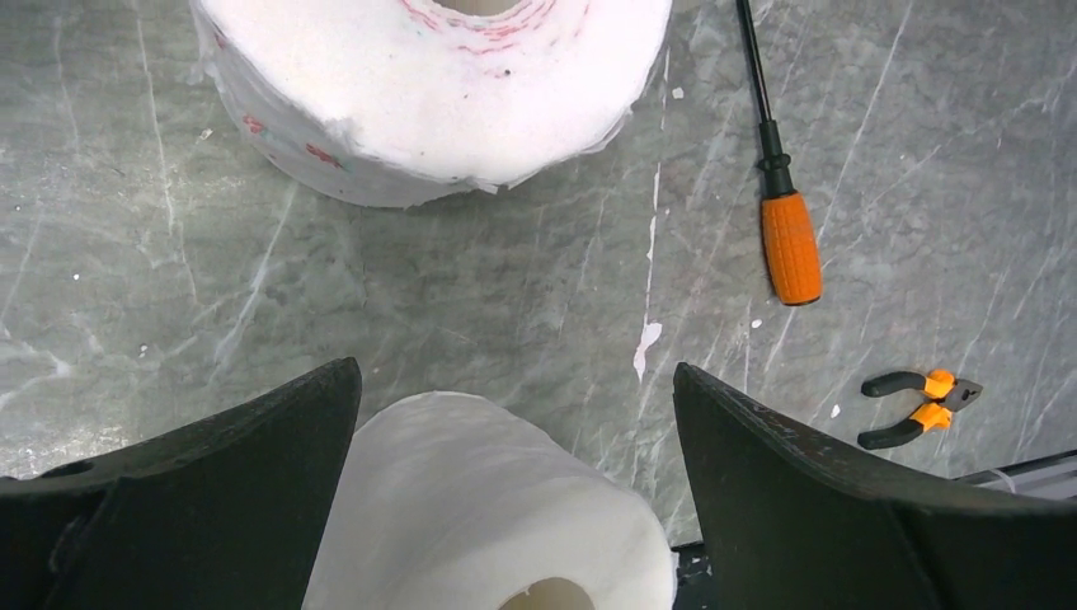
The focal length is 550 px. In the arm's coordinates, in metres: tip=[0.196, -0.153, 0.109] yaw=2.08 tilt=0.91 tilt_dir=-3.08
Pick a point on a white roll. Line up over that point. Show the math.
White roll: pixel (480, 524)
Spot straight below the gripper: (410, 329)
Gap right in the picture ≈ -0.010 m, ignoring height (the point only appears right of the landing spot because of the viewpoint)
Gap up in the picture ≈ -0.041 m
Picture right, in the arm's axes = (cos(yaw), sin(yaw)) = (cos(2.08), sin(2.08)) = (-0.487, 0.873)
Picture up, in the arm's axes = (-sin(yaw), cos(yaw)) = (-0.873, -0.487)
Move = gap right × picture right + gap up × picture up = -0.010 × (-0.487, 0.873) + (-0.041) × (-0.873, -0.487) = (0.041, 0.011) m
New position = tip + move = (0.196, -0.153) + (0.041, 0.011) = (0.237, -0.142) m
Distance to move = √(0.041² + 0.011²) = 0.042 m
Lined up before the move (within 0.02 m)? 0.042 ≥ 0.02, so no
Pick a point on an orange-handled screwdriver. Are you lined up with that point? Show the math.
Orange-handled screwdriver: pixel (790, 247)
Spot straight below the gripper: (410, 329)
Gap right in the picture ≈ 0.209 m
Gap up in the picture ≈ 0.038 m
Picture right, in the arm's axes = (cos(yaw), sin(yaw)) = (cos(2.08), sin(2.08)) = (-0.487, 0.873)
Picture up, in the arm's axes = (-sin(yaw), cos(yaw)) = (-0.873, -0.487)
Move = gap right × picture right + gap up × picture up = 0.209 × (-0.487, 0.873) + 0.038 × (-0.873, -0.487) = (-0.135, 0.164) m
New position = tip + move = (0.196, -0.153) + (-0.135, 0.164) = (0.061, 0.011) m
Distance to move = √((-0.135)² + 0.164²) = 0.212 m
Lined up (within 0.02 m)? 0.212 ≥ 0.02, so no
